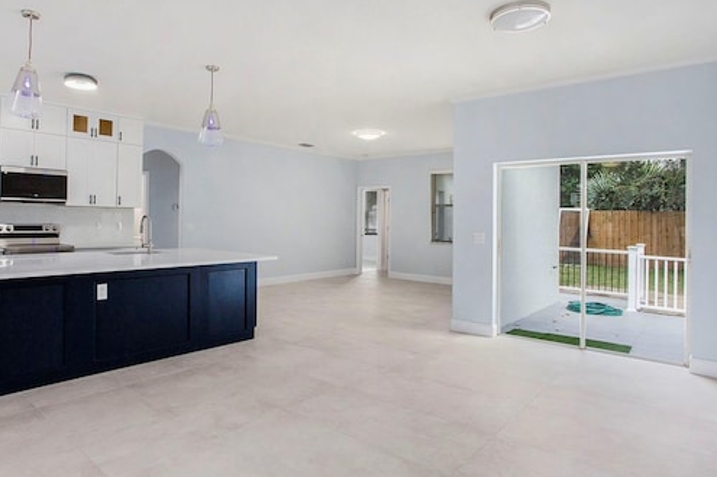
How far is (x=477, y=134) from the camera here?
5.38 metres

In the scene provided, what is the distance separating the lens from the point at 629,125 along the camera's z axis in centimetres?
454

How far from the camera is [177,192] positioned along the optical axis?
333 inches

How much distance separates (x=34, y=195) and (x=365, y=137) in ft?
14.7

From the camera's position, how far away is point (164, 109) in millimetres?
6011

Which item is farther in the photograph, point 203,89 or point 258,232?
point 258,232

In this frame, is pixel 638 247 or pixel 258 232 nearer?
pixel 638 247

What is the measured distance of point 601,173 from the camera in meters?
4.85

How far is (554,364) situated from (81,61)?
515 cm

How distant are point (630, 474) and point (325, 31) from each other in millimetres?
3365

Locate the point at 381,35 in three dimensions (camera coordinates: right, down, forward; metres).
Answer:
(0.17, -1.58, 3.61)

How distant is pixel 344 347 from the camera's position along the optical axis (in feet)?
15.7

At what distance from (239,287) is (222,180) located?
3674 millimetres

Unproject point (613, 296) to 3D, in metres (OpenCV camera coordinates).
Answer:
(2.98, 0.67, 5.81)

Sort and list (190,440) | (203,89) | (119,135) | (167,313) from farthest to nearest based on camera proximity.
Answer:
(119,135) → (203,89) → (167,313) → (190,440)

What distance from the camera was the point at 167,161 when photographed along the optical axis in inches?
345

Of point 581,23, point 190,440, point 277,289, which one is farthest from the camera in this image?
point 277,289

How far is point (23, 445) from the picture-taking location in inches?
99.9

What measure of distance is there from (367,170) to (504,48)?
22.9 ft

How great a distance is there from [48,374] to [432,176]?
312 inches

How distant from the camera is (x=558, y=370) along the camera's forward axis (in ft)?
14.1

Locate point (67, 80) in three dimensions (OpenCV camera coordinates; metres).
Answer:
(-2.93, -1.59, 4.43)

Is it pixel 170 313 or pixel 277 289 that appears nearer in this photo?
pixel 170 313
